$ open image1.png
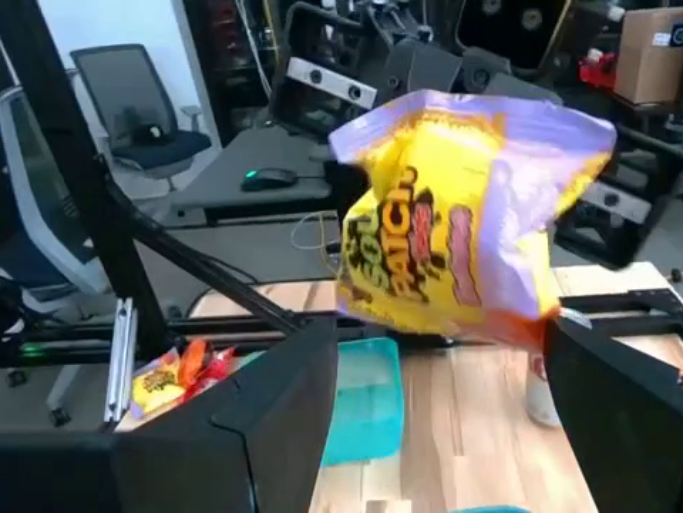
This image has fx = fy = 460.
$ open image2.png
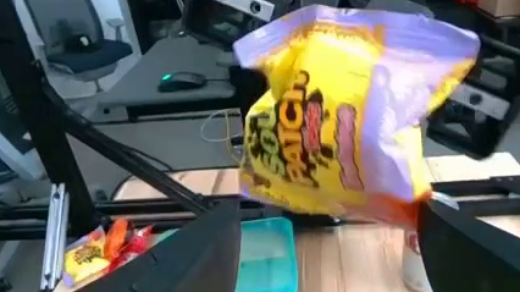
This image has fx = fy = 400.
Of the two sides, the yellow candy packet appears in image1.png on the right.
